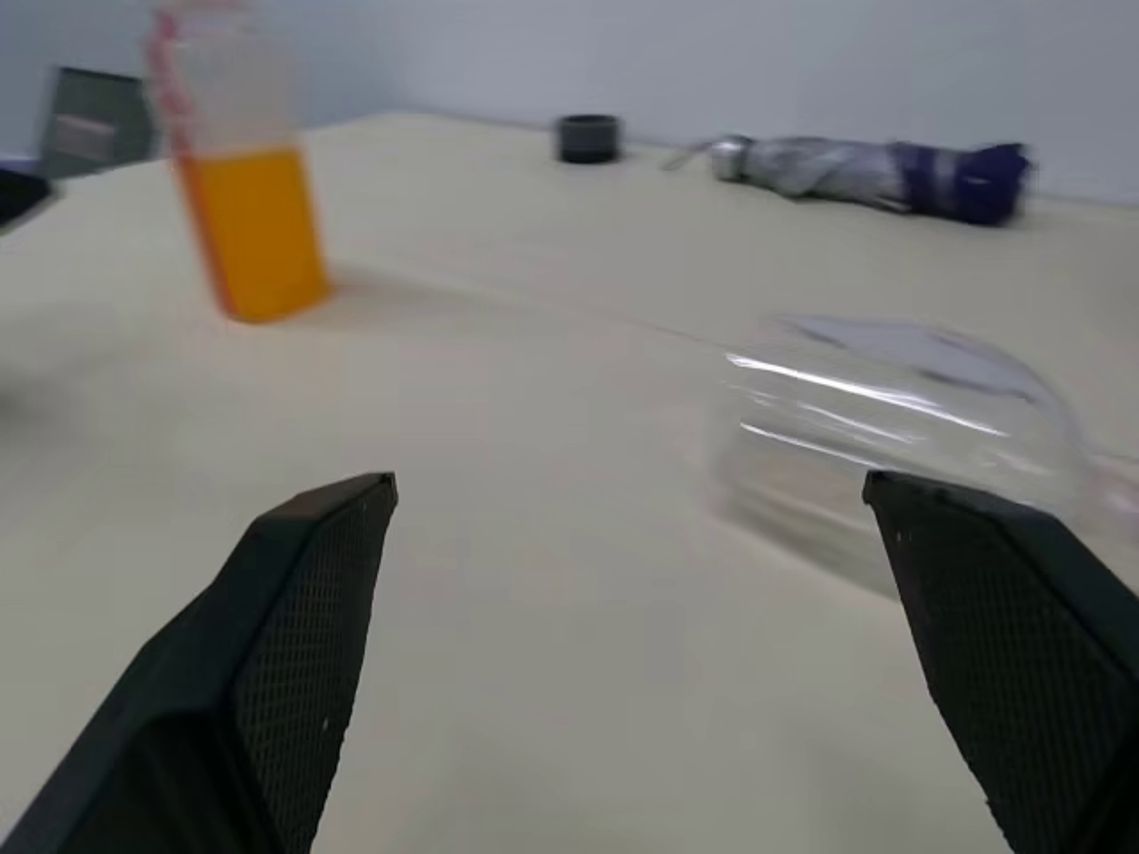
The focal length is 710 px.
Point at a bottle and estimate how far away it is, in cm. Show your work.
Position in the image: (219, 72)
Edges: (175, 168), (297, 145)
Size in pixels = √((297 − 175)² + (168 − 145)²) = 124 px
Physical size ≈ 6.0 cm
Distance = focal length × physical size / size in pixels = 710 × 6.0 / 124 = 34.4 cm
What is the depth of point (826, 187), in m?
0.532
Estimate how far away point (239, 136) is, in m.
0.338
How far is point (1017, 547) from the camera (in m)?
0.071
